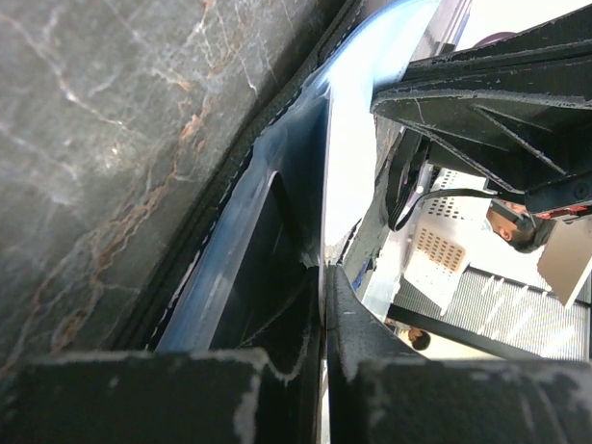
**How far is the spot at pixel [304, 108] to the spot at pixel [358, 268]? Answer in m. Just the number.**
0.201

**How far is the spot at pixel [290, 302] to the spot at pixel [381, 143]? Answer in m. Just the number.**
0.156

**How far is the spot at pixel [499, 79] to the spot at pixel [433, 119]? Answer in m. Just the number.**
0.029

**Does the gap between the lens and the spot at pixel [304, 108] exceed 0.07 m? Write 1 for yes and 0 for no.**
1

